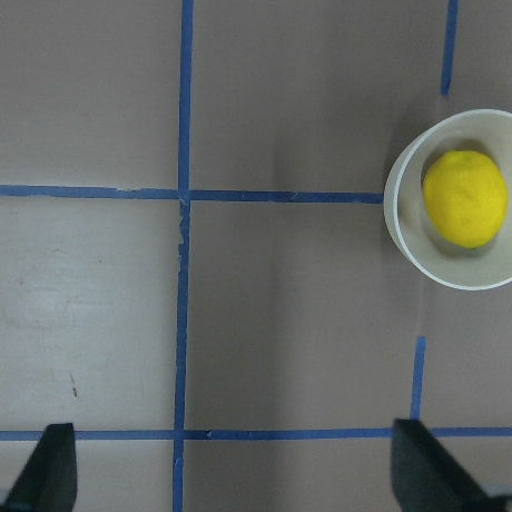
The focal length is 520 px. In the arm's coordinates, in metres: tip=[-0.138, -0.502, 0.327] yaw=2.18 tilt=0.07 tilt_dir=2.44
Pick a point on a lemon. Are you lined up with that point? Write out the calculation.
Lemon: pixel (465, 192)
Spot straight below the gripper: (183, 274)
Error right in the picture ≈ 0.245 m
Error up in the picture ≈ 0.072 m
Picture right, in the arm's axes = (cos(yaw), sin(yaw)) = (cos(2.18), sin(2.18)) = (-0.572, 0.820)
Picture up, in the arm's axes = (-sin(yaw), cos(yaw)) = (-0.820, -0.572)
Move = error right × picture right + error up × picture up = 0.245 × (-0.572, 0.820) + 0.072 × (-0.820, -0.572) = (-0.199, 0.160) m
New position = tip + move = (-0.138, -0.502) + (-0.199, 0.160) = (-0.337, -0.342) m
Length of the move = √((-0.199)² + 0.160²) = 0.255 m
Lined up (within 0.02 m)? 0.255 ≥ 0.02, so no
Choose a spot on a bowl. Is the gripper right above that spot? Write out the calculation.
Bowl: pixel (500, 134)
Spot straight below the gripper: (183, 274)
Error right in the picture ≈ 0.277 m
Error up in the picture ≈ 0.121 m
Picture right, in the arm's axes = (cos(yaw), sin(yaw)) = (cos(2.18), sin(2.18)) = (-0.572, 0.820)
Picture up, in the arm's axes = (-sin(yaw), cos(yaw)) = (-0.820, -0.572)
Move = error right × picture right + error up × picture up = 0.277 × (-0.572, 0.820) + 0.121 × (-0.820, -0.572) = (-0.258, 0.158) m
New position = tip + move = (-0.138, -0.502) + (-0.258, 0.158) = (-0.396, -0.344) m
Length of the move = √((-0.258)² + 0.158²) = 0.303 m
Lined up (within 0.02 m)? 0.303 ≥ 0.02, so no
